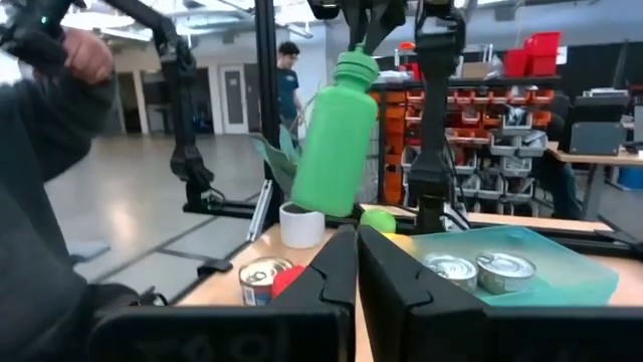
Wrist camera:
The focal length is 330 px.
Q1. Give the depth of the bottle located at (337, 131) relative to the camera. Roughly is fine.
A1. Roughly 1 foot

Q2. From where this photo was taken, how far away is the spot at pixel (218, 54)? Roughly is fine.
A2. Roughly 17 feet

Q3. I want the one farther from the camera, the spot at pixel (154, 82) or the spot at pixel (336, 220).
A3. The spot at pixel (154, 82)

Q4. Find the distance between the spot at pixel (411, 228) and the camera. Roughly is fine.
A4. Roughly 2 feet

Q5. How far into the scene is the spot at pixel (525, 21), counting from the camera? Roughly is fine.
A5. Roughly 14 feet

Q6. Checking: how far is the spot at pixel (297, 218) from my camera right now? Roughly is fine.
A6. Roughly 2 feet

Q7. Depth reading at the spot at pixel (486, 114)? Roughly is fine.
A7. Roughly 7 feet

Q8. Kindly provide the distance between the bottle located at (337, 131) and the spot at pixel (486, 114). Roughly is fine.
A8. Roughly 7 feet

